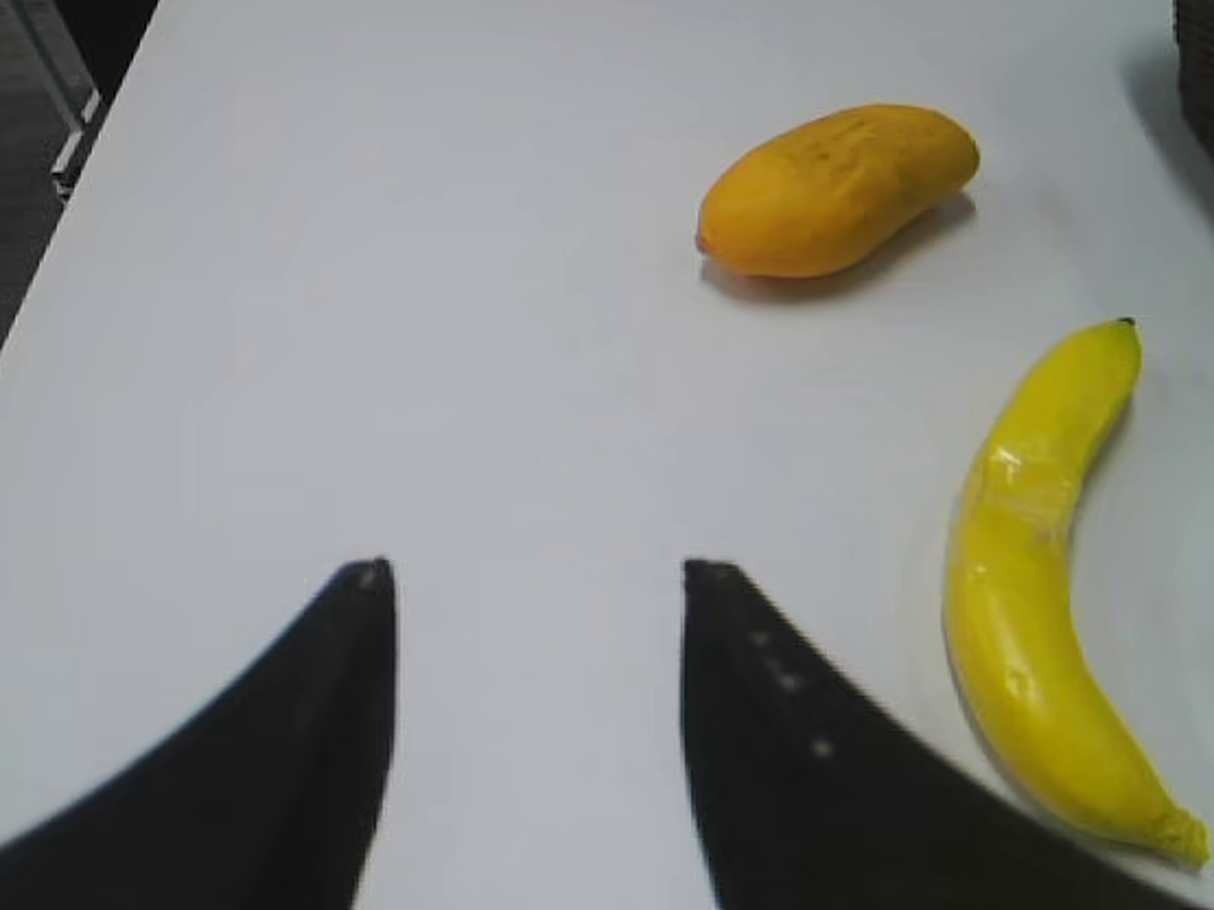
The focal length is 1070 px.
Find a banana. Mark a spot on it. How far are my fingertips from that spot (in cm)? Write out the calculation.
Where the fingertips would meet: at (540, 645), depth ≈ 12.0 cm
Banana: at (1046, 718), depth ≈ 27.5 cm
Forward = object depth - fingertip depth = 27.5 - 12.0 = 15.5 cm
Right of the fingertips ≈ 13.1 cm
Down from the fingertips ≈ 6.0 cm
Total distance = sqrt(forward^2 + right^2 + down^2) = sqrt(15.5^2 + 13.1^2 + 6.0^2) = 21.2 cm
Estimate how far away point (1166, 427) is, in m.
0.350
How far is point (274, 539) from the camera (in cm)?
35.5
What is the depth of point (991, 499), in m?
0.318
